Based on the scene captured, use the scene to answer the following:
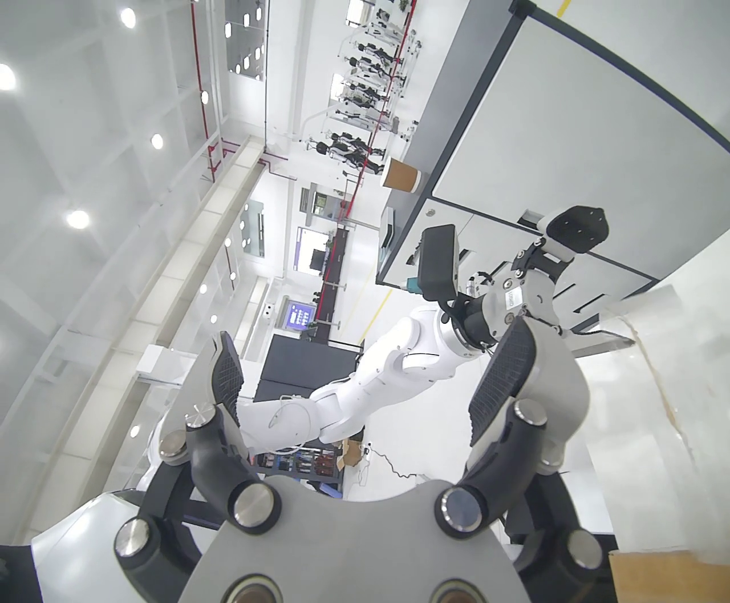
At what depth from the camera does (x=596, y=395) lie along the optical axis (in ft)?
1.496

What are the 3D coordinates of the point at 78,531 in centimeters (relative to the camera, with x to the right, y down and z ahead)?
(-30.2, 23.6, 27.6)

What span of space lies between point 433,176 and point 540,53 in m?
0.279

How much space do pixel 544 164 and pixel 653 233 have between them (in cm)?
41.2

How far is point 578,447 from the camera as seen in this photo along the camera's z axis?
757 millimetres

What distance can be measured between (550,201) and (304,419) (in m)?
0.745

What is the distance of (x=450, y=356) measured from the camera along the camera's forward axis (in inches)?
13.96

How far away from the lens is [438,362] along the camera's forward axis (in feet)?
1.207

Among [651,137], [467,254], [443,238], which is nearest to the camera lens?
[443,238]

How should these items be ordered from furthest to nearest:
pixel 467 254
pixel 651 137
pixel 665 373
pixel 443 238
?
pixel 467 254 → pixel 651 137 → pixel 665 373 → pixel 443 238

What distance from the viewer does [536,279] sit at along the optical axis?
0.874ft

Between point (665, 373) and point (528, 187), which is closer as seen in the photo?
point (665, 373)

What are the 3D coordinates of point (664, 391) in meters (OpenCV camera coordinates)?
(0.423, 0.112, 0.363)

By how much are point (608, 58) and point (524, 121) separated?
16.1 centimetres

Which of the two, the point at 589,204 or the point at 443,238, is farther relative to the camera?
the point at 589,204

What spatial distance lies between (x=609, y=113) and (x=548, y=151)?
0.120 metres

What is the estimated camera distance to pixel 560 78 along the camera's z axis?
454mm

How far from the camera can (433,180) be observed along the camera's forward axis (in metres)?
0.639

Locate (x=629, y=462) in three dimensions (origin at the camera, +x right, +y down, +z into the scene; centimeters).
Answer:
(39.2, 21.9, 38.3)

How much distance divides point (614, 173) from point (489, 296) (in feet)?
1.950

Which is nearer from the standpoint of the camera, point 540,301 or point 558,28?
point 540,301

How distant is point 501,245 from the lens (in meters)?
0.774

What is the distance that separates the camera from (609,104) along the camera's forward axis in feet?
1.565
